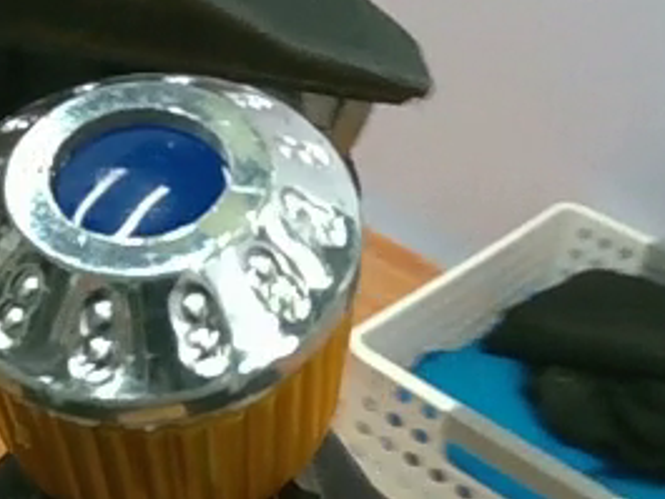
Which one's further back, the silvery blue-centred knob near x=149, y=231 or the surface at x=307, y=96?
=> The surface at x=307, y=96
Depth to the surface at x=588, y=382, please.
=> Roughly 60.0 cm
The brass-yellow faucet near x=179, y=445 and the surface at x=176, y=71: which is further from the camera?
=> The surface at x=176, y=71
